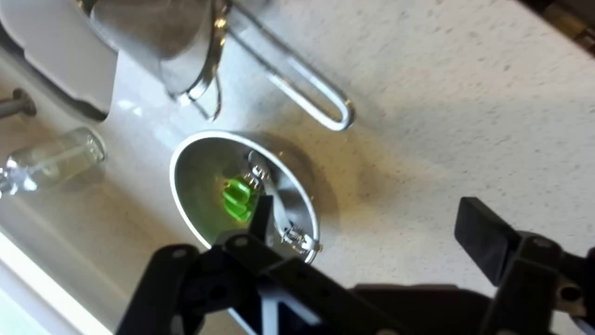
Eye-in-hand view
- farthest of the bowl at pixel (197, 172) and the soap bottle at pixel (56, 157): The soap bottle
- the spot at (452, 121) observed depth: 304 mm
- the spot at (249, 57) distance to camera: 369 mm
